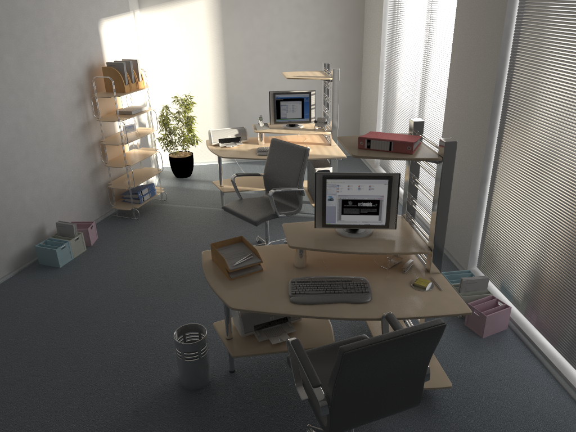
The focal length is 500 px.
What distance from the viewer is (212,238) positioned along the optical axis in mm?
5178

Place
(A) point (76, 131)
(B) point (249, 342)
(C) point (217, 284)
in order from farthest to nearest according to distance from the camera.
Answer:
(A) point (76, 131), (B) point (249, 342), (C) point (217, 284)

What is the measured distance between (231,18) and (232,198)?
2.46m

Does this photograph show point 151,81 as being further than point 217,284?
Yes

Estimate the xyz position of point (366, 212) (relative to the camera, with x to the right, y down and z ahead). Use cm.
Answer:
(49, -2, 313)

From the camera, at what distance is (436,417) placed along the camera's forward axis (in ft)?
9.74

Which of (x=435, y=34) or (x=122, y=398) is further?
(x=435, y=34)

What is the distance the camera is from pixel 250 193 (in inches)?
248

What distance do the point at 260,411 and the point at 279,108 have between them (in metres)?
3.51

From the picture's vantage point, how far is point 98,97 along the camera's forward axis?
530 cm

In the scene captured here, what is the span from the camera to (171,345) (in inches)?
143

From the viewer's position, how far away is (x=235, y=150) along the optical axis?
18.0 ft

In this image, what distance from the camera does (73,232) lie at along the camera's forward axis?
4.82 metres

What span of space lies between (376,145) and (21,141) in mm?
3347

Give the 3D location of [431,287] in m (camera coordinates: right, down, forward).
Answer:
(0.84, 0.42, 2.91)

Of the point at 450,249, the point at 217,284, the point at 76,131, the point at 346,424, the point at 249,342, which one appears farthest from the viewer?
the point at 76,131

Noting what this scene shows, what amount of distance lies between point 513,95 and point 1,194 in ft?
14.0

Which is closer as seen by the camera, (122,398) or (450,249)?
(122,398)

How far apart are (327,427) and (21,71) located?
4.01 meters

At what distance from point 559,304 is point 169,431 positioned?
2607 millimetres

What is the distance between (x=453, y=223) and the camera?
182 inches

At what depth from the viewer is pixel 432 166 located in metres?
2.98

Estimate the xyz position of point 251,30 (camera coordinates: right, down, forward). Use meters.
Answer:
(-0.50, -2.50, 6.74)
